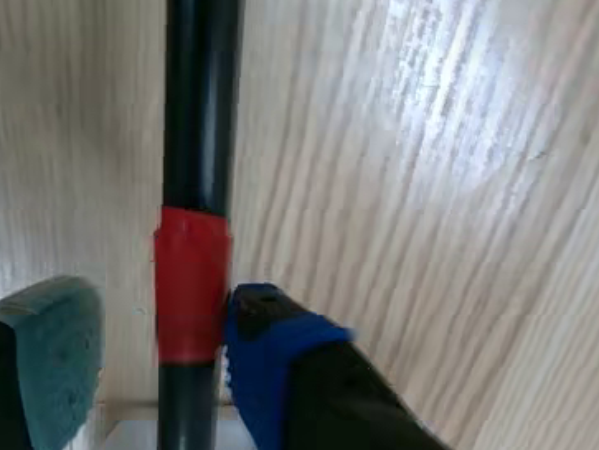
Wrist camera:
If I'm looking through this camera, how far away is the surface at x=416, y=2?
Approximately 13.1 cm.
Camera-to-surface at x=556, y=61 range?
Approximately 14.5 cm.
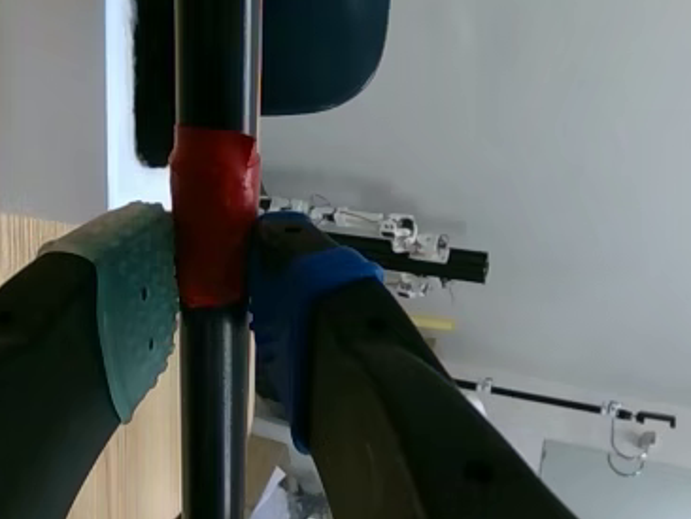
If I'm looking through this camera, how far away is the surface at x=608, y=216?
Approximately 182.6 cm.
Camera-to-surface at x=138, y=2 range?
Approximately 35.4 cm.
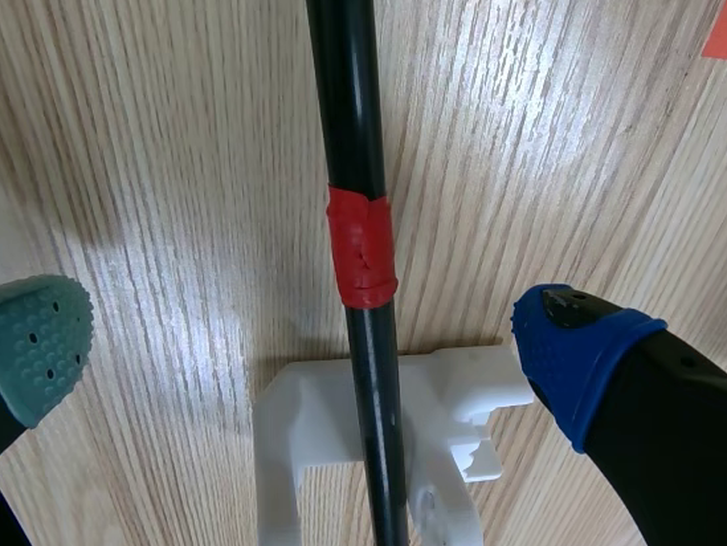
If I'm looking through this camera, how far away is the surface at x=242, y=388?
Approximately 16.6 cm.
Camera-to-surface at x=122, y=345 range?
Approximately 14.7 cm.
